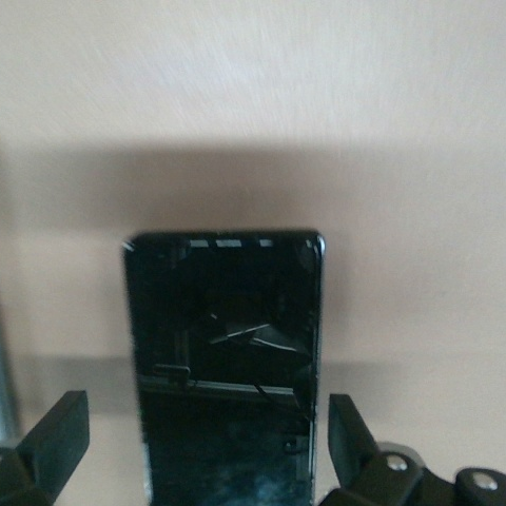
<question>Calculate the gripper-frame translation, excluding approach, that aligns the gripper with the phone at (221,348).
A. right 0.004 metres, down 0.027 metres
B. right 0.004 metres, up 0.027 metres</question>
<answer>B</answer>
